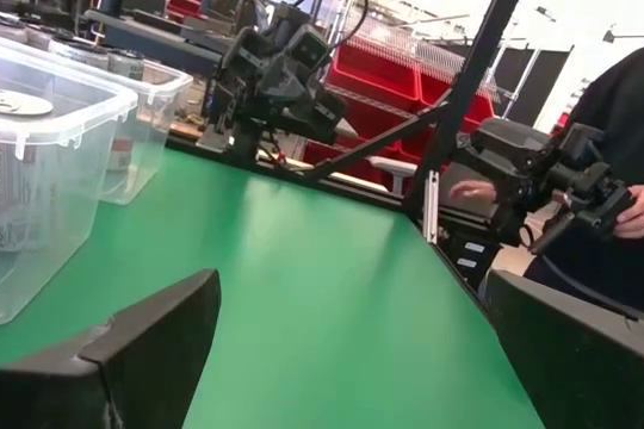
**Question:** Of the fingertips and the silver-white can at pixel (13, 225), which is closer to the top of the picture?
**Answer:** The silver-white can at pixel (13, 225).

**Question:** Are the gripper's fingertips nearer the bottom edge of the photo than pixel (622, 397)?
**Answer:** No.

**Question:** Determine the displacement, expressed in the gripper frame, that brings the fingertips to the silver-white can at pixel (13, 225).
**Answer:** 7.4 inches left, 1.0 inches down, 4.3 inches forward.

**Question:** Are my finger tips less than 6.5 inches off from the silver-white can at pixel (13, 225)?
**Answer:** No.

